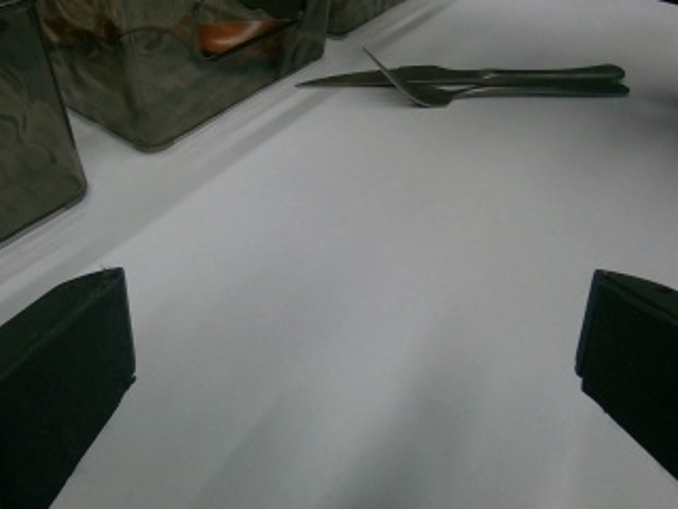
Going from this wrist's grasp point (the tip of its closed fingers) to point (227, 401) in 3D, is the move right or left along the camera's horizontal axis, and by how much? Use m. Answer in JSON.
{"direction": "left", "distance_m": 0.037}

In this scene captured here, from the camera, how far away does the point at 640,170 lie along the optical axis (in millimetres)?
256

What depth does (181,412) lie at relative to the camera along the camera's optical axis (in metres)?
0.133

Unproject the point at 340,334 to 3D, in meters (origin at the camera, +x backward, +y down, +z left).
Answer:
(-0.160, 0.027, 0.000)

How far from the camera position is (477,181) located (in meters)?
0.229

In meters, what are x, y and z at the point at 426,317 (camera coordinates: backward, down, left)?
(-0.170, 0.023, -0.032)

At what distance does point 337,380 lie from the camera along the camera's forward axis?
0.148m

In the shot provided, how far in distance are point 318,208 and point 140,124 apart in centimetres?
8.7

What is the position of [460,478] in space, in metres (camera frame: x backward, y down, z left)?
(-0.134, 0.064, -0.035)

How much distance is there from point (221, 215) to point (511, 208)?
133mm

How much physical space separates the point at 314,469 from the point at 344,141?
161 mm

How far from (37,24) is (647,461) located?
0.762 ft

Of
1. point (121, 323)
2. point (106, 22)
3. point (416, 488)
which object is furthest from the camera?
point (106, 22)

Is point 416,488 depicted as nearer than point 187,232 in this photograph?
Yes

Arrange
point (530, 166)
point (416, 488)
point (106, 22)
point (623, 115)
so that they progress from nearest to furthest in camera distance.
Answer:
1. point (416, 488)
2. point (106, 22)
3. point (530, 166)
4. point (623, 115)

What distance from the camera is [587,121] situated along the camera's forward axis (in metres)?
0.285

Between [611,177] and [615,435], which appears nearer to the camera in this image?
[615,435]

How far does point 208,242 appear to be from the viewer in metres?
0.179

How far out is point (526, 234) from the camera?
208 millimetres

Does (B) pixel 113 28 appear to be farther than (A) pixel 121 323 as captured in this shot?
Yes

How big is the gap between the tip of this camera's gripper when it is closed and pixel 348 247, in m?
0.075

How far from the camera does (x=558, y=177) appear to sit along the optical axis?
24.1 cm

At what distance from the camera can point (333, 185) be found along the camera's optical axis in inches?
8.35

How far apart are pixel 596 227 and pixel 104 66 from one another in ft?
0.747

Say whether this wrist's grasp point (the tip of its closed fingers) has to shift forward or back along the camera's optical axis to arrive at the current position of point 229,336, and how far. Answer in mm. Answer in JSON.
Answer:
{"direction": "forward", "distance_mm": 39}

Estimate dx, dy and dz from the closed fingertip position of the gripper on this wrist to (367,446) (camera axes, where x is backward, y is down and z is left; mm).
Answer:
(-22, 49, -5)

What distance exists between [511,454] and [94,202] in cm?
17.9
